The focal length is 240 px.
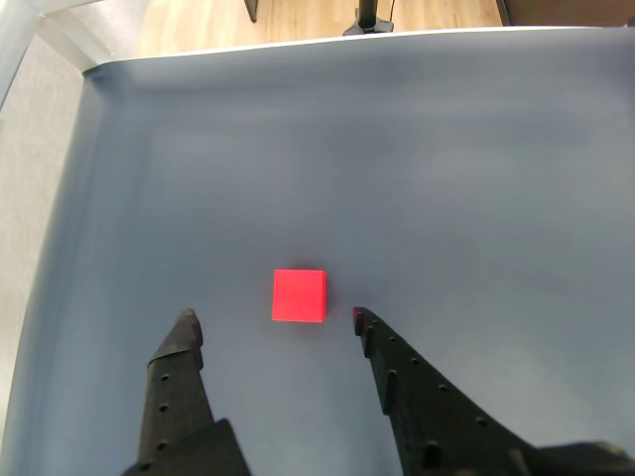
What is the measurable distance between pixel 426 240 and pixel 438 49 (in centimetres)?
15.5

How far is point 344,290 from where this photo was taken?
17.2cm

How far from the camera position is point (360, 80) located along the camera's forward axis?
0.640ft

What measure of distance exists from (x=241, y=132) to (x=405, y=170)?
0.438 ft

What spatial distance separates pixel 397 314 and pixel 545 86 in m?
0.206

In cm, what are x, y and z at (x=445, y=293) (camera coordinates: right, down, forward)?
(9.1, 3.7, 16.4)

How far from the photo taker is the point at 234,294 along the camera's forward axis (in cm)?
18.1

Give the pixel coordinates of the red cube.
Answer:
(299, 295)

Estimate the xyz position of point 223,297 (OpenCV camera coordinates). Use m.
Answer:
(-0.064, 0.045, 0.181)

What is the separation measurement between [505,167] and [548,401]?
0.154 metres

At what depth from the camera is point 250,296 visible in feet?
0.588

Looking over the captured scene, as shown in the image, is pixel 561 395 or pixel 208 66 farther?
pixel 208 66

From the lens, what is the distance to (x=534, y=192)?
0.558 feet

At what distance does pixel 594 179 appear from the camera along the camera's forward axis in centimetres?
16.7

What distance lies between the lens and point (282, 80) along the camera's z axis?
202 millimetres

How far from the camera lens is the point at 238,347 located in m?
0.174
